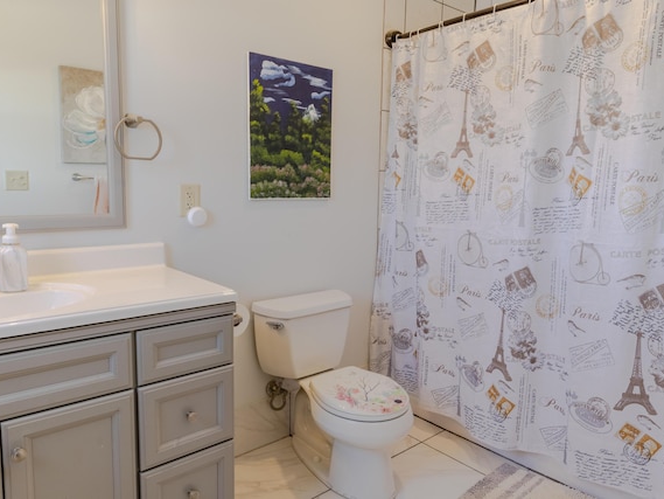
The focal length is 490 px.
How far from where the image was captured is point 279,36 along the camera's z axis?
77.8 inches

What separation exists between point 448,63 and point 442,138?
0.32 m

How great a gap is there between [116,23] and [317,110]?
2.77ft

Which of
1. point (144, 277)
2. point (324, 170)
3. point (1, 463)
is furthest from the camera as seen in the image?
point (324, 170)

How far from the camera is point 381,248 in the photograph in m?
2.49

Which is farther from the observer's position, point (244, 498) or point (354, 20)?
point (354, 20)

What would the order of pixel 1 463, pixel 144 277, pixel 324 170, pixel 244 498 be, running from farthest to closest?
1. pixel 324 170
2. pixel 244 498
3. pixel 144 277
4. pixel 1 463

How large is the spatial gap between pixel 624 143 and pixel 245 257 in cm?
144

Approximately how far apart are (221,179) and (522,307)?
128cm

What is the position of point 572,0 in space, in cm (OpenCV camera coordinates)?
(86, -89, 174)

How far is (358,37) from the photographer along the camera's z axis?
2.25m

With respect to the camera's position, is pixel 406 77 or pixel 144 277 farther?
pixel 406 77

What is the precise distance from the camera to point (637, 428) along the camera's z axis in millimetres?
1681

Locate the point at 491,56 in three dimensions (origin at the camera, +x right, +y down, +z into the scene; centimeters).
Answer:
(65, -78, 198)

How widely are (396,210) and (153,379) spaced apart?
1469 mm

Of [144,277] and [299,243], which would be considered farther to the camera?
[299,243]

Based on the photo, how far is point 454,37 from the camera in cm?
210

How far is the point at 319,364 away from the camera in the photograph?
6.89 ft

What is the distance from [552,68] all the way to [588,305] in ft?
2.90

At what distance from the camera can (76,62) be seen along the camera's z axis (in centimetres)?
155

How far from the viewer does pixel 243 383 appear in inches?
82.5

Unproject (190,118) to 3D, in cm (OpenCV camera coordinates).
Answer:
(-51, -47, 179)

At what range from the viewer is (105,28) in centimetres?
157
